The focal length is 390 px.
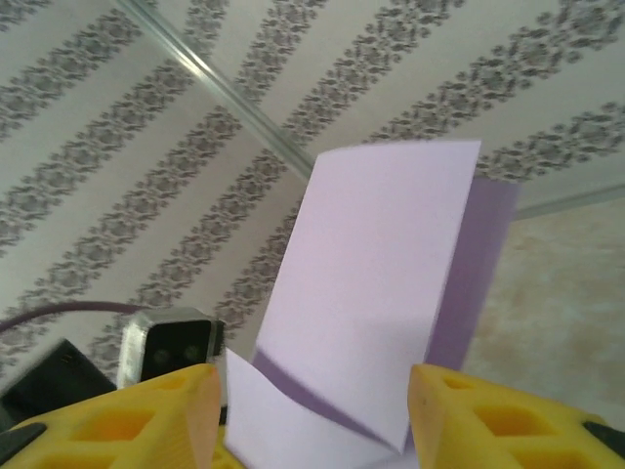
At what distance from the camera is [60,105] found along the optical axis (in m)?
0.71

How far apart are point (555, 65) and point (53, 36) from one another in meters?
0.84

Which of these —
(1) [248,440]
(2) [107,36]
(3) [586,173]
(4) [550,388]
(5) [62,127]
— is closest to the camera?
(1) [248,440]

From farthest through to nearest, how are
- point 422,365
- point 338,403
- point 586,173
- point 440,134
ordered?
point 440,134, point 586,173, point 338,403, point 422,365

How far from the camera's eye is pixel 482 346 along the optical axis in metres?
0.49

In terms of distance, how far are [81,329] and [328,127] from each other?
587 millimetres

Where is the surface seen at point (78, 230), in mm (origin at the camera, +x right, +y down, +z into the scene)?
(-423, -16, 689)

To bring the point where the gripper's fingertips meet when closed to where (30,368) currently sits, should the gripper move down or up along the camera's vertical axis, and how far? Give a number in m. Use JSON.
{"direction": "down", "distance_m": 0.045}

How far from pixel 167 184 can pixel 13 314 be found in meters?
0.34

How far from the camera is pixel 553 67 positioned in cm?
45.4

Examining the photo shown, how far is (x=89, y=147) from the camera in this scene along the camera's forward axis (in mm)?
718

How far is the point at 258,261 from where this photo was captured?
2.709 feet

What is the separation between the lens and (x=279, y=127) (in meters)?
0.86

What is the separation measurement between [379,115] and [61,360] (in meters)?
0.59

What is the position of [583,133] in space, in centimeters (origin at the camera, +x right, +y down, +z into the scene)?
(34.9, -13.6, 49.0)

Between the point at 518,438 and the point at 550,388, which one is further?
the point at 550,388

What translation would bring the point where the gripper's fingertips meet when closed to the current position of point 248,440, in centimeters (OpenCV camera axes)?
(-3.1, 5.9, 8.6)

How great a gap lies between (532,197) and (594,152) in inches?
4.59

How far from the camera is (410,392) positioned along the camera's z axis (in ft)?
0.30

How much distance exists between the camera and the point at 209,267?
2.559ft

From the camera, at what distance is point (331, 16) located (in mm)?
574

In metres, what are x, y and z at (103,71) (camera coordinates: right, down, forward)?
(-0.413, -0.328, 0.748)

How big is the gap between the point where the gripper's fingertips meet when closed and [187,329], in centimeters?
15.0

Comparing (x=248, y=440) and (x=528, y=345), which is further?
(x=528, y=345)

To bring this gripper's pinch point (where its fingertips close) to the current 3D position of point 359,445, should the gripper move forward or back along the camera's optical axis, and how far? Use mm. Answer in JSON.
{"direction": "forward", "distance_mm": 36}

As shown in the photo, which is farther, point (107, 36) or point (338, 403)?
point (107, 36)

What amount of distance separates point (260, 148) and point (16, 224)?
0.48m
